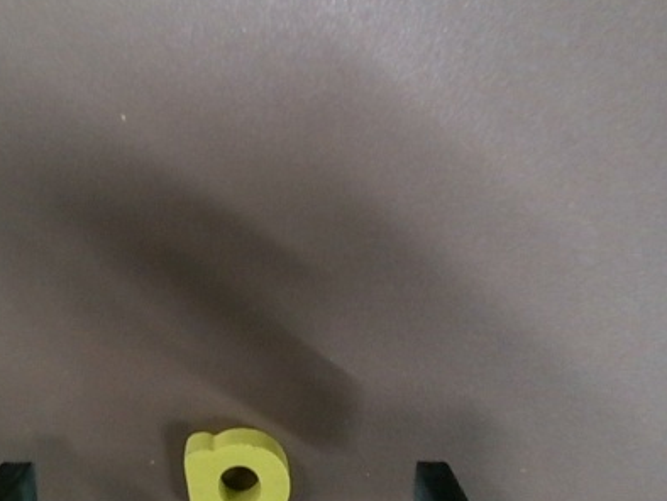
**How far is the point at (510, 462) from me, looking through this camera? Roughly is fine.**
18 cm

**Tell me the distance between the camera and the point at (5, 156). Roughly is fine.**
14 cm

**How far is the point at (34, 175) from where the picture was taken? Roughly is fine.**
14 cm

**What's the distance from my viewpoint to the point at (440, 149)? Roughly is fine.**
15 cm

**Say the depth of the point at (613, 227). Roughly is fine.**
16 cm

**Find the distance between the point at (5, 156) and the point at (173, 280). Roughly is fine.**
5 cm

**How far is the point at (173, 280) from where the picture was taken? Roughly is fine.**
15 cm

